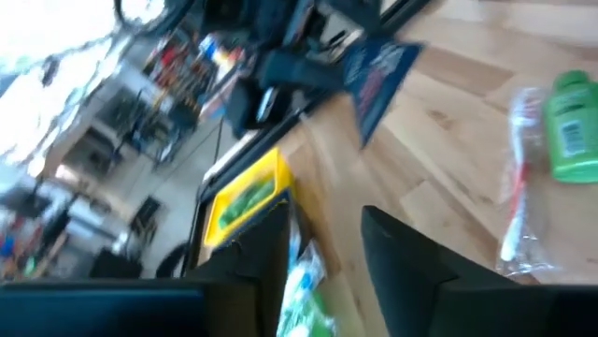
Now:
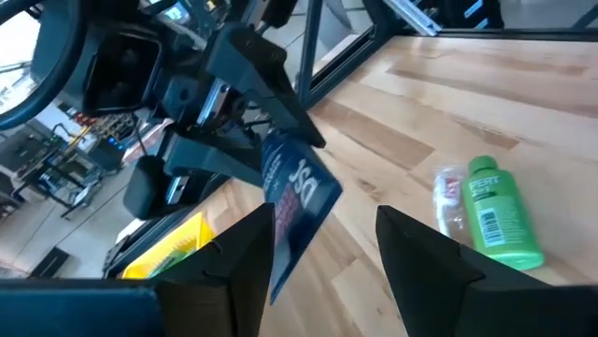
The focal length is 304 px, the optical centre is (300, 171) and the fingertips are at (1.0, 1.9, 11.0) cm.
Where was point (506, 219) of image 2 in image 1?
[592, 129]
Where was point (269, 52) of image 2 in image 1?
out of view
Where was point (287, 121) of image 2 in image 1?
[370, 24]
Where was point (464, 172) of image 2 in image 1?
[548, 91]
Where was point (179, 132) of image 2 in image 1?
[271, 48]
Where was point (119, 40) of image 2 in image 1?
out of view
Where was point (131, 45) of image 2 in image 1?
out of view
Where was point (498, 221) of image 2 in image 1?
[582, 131]
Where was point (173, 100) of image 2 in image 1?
[264, 23]
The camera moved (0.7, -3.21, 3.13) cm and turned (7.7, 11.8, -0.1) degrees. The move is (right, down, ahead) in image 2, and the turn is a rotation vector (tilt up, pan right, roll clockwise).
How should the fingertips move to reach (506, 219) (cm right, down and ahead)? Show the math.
Match in image 1: (592, 129)
Lens distortion: small
With the camera's turn undone = (592, 129) rotated by (-7.7, -11.8, 0.1) degrees = (489, 174)
Disparity in y = 174 − 219 = -45 px
Pixels from centre = 174 − 171 = 3 px
Depth = (focal length × move down − pixels from centre × move ahead) / disparity = (304 × (-3.21) − 3 × 3.13) / (-45) = (-975.84 − 9.39) / (-45) = -985.23 / (-45) = 21.9 cm
Right of the camera ≈ 15.0 cm
Down from the camera ≈ 3.5 cm
From the fingertips = (right, down, depth) − fingertips = (15.0, 3.5, 21.9) − (1.0, 1.9, 11.0) = (14.0, 1.6, 10.9) cm
Between the fingers? no
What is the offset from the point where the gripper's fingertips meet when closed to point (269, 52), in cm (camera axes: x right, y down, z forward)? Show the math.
Match in image 1: out of view, so can't triangulate
Estimated depth ≈ 18.7 cm
Right of the camera = (x − centre x) × depth / focal length = (269 − 300) × 18.7 / 304 = -1.9 cm
Down from the camera = (y − centre y) × depth / focal length = (52 − 171) × 18.7 / 304 = -7.3 cm
From the fingertips = (right, down, depth) − fingertips = (-1.9, -7.3, 18.7) − (1.0, 1.9, 11.0) = (-2.9, -9.2, 7.7) cm
Between the fingers? no
